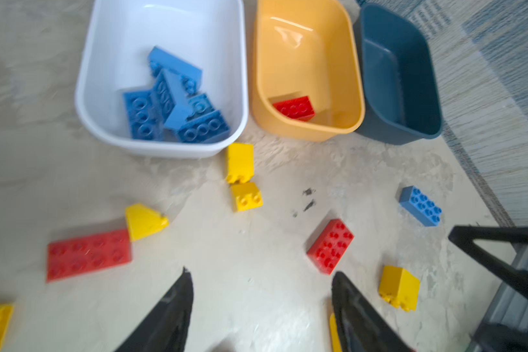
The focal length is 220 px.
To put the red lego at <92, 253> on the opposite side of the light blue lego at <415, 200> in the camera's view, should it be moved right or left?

right

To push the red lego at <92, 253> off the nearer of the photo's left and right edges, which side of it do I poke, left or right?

right

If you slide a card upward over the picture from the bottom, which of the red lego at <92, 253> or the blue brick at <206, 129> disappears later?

the blue brick

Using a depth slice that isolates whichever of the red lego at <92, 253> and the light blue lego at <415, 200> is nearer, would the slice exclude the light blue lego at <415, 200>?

yes

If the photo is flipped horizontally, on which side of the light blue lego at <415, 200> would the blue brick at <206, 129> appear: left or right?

right

